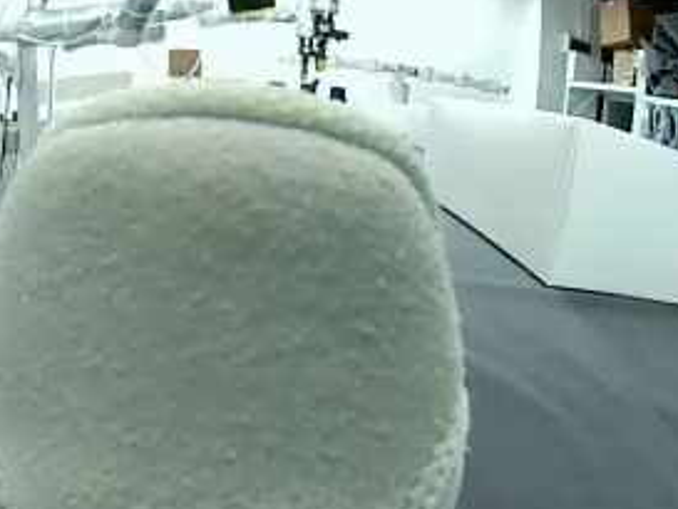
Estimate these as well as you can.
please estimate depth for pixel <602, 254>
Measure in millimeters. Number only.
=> 411
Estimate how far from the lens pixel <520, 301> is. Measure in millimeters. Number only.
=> 370
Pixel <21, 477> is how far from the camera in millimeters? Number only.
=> 50
